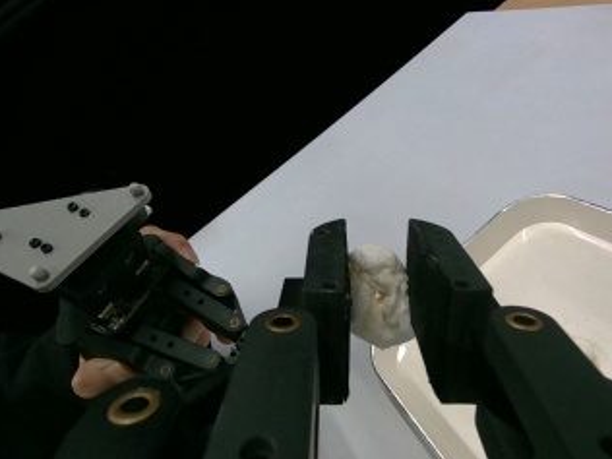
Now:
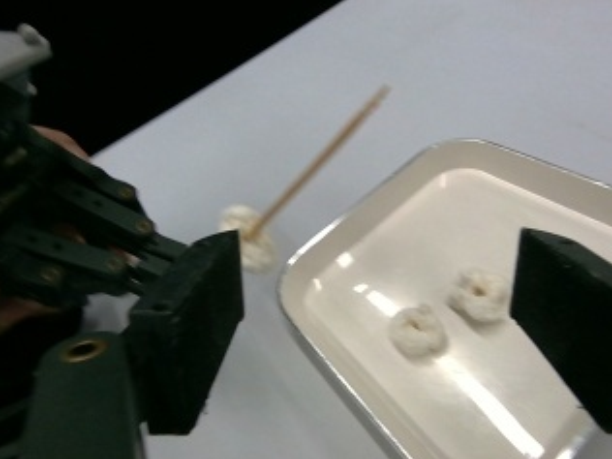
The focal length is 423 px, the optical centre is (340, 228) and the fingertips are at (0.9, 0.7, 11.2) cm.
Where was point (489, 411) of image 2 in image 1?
out of view
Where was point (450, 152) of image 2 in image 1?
[531, 207]
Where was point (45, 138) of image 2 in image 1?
[163, 243]
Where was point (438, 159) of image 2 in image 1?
[519, 215]
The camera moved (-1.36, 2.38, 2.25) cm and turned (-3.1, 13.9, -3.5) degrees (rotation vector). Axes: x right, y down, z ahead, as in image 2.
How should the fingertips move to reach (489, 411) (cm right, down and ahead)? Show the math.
Match in image 1: out of view, so can't triangulate
Estimated depth ≈ 16.2 cm
Right of the camera = (x - centre x) · depth / focal length = (489 - 340) · 16.2 / 423 = 5.7 cm
Down from the camera = (y - centre y) · depth / focal length = (411 - 228) · 16.2 / 423 = 7.0 cm
From the fingertips = (right, down, depth) - fingertips = (5.7, 7.0, 16.2) - (0.9, 0.7, 11.2) = (4.8, 6.3, 5.0) cm
Between the fingers? no
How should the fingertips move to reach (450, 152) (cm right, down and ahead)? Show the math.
Match in image 1: (531, 207)
Lens distortion: small
With the camera's turn undone = (531, 207) rotated by (3.1, -13.9, 3.5) degrees = (420, 194)
Shift in y = 194 - 152 = 42 px
Pixels from centre = 194 - 228 = -34 px
Depth = (focal length · move down - pixels from centre · move ahead) / shift = (423 · 2.38 - (-34) · 2.25) / 42 = (1006.74 - (-76.5)) / 42 = 1083.24 / 42 = 25.8 cm
Right of the camera = (x - centre x) · depth / focal length = (450 - 340) · 25.8 / 423 = 6.7 cm
Down from the camera = (y - centre y) · depth / focal length = (152 - 228) · 25.8 / 423 = -4.6 cm
From the fingertips = (right, down, depth) - fingertips = (6.7, -4.6, 25.8) - (0.9, 0.7, 11.2) = (5.8, -5.3, 14.6) cm
Between the fingers? no
